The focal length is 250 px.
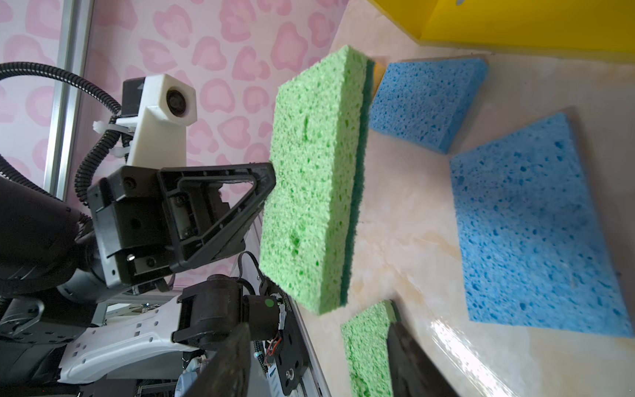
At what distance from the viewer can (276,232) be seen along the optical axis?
0.498 feet

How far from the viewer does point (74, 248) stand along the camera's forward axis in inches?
7.41

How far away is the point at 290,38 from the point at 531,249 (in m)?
0.556

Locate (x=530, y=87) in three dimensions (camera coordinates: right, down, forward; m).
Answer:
(0.159, -0.077, 0.184)

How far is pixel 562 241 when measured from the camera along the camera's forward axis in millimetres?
142

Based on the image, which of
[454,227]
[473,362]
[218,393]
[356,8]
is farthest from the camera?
[356,8]

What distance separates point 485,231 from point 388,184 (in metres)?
0.118

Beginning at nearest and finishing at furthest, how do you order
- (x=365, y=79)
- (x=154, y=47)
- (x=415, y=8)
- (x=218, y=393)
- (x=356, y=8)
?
(x=218, y=393), (x=365, y=79), (x=415, y=8), (x=356, y=8), (x=154, y=47)

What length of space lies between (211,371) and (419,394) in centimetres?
5.7

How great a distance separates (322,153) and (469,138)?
0.163 m

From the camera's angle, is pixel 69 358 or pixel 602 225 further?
pixel 69 358

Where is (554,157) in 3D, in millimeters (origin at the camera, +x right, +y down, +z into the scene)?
(147, -24, 153)

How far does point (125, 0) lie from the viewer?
42.1 centimetres

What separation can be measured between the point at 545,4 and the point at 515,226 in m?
0.151

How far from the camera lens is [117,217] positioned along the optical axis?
147 millimetres

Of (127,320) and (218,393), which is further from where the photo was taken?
(127,320)

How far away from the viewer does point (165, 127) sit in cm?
19.4

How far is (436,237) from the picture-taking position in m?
0.222

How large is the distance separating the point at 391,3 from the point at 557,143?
0.193m

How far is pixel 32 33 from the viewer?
39.9 centimetres

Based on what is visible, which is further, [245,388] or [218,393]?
[245,388]

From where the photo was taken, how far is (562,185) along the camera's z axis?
14.7 cm

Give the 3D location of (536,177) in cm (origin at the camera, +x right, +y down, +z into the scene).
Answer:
(14.0, -1.2, 15.9)
